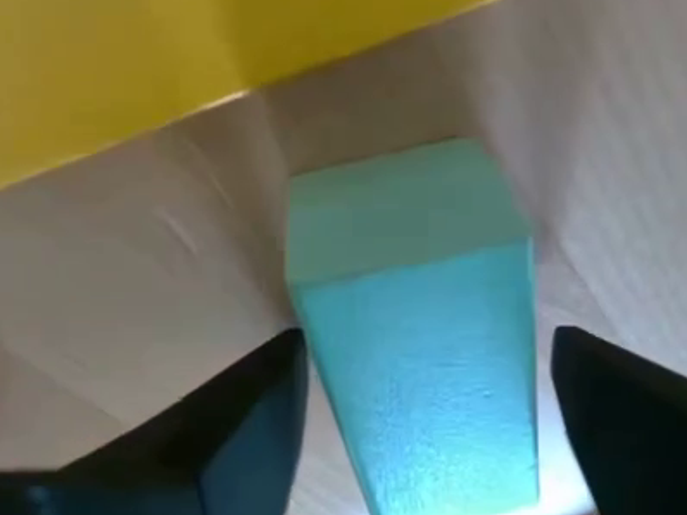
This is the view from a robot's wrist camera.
**Question:** If the image's left-right axis were kept as is, which side of the yellow block at (6, 63) would the teal block at (409, 265) be on: right or left?
**Answer:** right

**Question:** If the gripper moved sideways into the yellow block at (6, 63), which side of the gripper, right or left, would lead into the contact, as the camera sees it?
**Answer:** left

